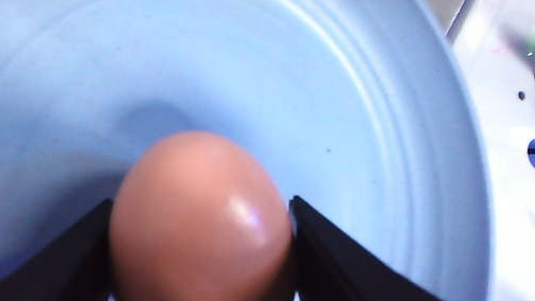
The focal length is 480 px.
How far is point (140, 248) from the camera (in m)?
0.104
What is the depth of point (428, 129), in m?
0.171
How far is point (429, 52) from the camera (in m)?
0.170
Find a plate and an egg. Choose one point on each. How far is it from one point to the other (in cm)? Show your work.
Plate: pixel (103, 0), depth ≈ 14.0 cm
Egg: pixel (201, 232), depth ≈ 10.3 cm
Difference in the image plane ≈ 6.4 cm
Depth difference = 14.0 − 10.3 = 3.7 cm
Distance = √(difference in the image plane² + depth difference²) = √(6.4² + 3.7²) = 7.4 cm
